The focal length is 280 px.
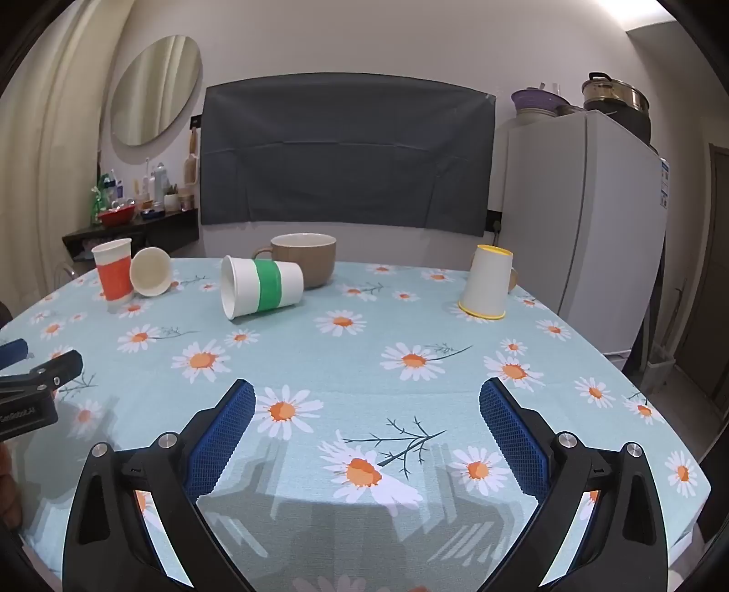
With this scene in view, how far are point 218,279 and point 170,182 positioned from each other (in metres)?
0.896

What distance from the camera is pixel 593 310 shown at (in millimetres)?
567

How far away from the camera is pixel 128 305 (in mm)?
305

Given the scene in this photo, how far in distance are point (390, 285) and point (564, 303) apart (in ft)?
1.772

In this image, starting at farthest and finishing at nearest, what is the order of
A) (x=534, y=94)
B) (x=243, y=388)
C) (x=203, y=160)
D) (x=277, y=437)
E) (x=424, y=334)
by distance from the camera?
(x=203, y=160), (x=534, y=94), (x=424, y=334), (x=277, y=437), (x=243, y=388)

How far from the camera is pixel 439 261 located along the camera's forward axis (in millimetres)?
1072

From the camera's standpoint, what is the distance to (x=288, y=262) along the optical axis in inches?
14.42

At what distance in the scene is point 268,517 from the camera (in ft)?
0.363

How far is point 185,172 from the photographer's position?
0.898m

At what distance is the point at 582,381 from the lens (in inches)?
8.87

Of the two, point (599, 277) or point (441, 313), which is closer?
point (441, 313)

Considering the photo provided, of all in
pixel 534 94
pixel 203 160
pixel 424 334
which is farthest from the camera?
pixel 203 160

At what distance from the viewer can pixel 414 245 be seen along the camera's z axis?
104.6 centimetres

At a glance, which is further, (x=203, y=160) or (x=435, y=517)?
(x=203, y=160)

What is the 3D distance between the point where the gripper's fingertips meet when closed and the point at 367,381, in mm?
103

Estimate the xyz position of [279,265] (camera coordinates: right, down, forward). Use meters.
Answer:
(-0.099, -0.045, 0.319)

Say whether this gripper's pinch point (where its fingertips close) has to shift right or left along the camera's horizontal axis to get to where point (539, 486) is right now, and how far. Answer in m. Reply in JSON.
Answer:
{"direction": "right", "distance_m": 0.050}

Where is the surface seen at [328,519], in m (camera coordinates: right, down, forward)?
(-0.018, 0.114, 0.115)

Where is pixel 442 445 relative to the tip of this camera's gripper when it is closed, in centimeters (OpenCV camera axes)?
(5.3, 6.0, 3.8)

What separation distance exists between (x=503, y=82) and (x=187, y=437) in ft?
4.421

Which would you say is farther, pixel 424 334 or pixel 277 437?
pixel 424 334

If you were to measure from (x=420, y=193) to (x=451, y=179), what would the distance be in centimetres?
13.6

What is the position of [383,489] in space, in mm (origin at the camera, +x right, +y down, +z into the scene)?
(12, 107, 135)

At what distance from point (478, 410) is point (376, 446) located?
0.089 metres

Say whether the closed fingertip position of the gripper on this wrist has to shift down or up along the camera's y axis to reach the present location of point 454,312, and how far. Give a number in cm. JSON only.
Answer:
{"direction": "up", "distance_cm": 2.4}

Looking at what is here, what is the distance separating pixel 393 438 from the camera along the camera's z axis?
173 millimetres

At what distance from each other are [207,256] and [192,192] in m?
0.285
